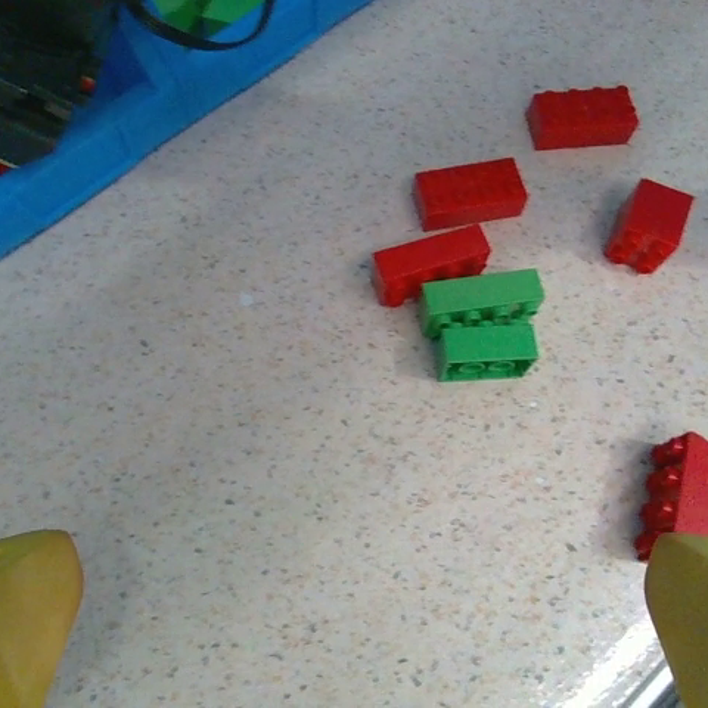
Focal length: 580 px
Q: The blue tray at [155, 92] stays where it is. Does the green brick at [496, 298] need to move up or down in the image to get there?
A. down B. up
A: B
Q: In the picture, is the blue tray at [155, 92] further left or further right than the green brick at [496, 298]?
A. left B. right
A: A
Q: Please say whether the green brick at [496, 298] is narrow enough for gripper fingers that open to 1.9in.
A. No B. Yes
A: B
